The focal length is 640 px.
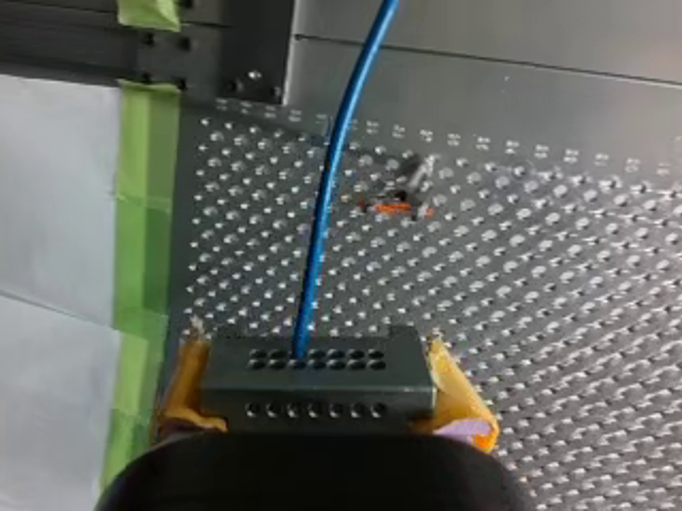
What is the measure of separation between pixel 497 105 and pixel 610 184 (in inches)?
3.73

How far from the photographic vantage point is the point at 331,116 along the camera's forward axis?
1.582ft

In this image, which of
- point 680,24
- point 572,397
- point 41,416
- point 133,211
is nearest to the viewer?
point 680,24

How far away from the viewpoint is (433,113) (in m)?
0.468

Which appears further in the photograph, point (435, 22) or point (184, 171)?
point (184, 171)

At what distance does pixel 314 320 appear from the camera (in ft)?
1.723

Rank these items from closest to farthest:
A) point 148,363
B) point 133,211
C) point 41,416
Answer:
point 133,211
point 148,363
point 41,416

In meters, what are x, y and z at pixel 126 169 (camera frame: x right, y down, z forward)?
(-0.177, -0.071, 0.525)

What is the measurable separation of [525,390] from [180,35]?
38.1cm

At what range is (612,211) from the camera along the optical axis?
46.1 centimetres

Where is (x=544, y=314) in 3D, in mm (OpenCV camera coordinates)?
(152, 44, 488)

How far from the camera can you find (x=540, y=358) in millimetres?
497

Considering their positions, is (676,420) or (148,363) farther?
(148,363)

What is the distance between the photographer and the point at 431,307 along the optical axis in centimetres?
50.3

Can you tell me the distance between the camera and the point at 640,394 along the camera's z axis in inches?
19.26

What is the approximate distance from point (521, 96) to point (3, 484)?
628mm

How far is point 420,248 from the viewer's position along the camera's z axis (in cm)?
49.3

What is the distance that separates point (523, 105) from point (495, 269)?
119mm

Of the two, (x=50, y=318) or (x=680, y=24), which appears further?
(x=50, y=318)

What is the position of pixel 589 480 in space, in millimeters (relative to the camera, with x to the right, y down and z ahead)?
(195, 177, 514)

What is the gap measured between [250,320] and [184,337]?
0.065 metres

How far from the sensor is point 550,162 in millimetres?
461

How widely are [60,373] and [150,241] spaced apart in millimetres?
172
